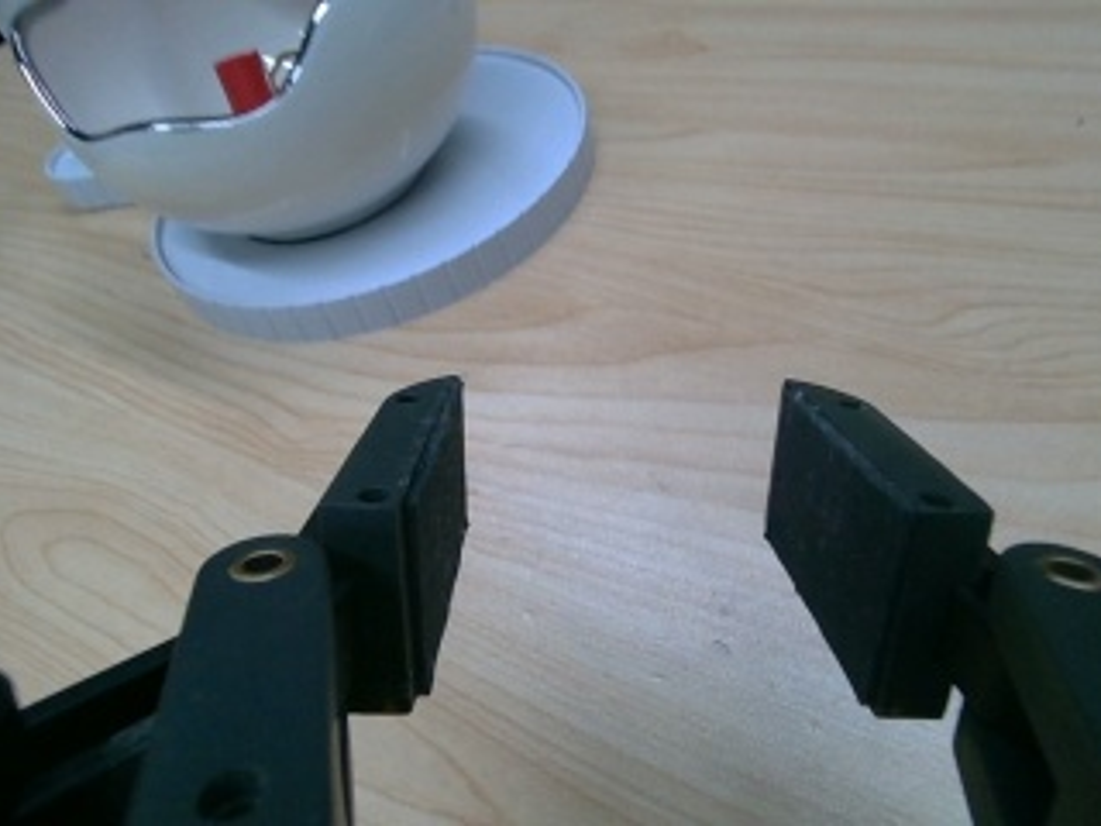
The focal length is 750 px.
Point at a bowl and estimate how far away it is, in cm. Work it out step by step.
Position in the image: (280, 163)
Endpoints: (53, 120), (452, 120)
Span in pixels = 452 - 53 = 399 px
Real span ≈ 11.3 cm
Depth = focal length * real span / span in pixels = 750 * 11.3 / 399 = 21.2 cm
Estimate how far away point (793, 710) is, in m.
0.14
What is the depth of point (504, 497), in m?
0.19
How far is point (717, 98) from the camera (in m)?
0.29
